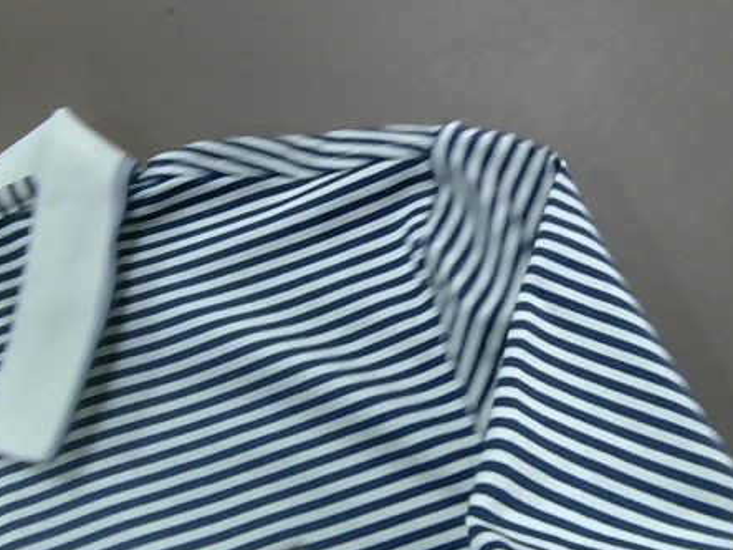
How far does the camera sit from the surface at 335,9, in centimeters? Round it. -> The camera is 29 centimeters from the surface at 335,9.
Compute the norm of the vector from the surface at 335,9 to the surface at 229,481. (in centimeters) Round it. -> Around 17 centimeters.
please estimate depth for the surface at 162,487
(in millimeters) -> Its depth is about 261 millimeters.
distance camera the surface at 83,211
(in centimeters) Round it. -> I'd say 28 centimeters.
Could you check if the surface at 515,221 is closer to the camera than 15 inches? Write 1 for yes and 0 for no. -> 1
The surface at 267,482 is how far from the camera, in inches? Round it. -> Depth: 10 inches.
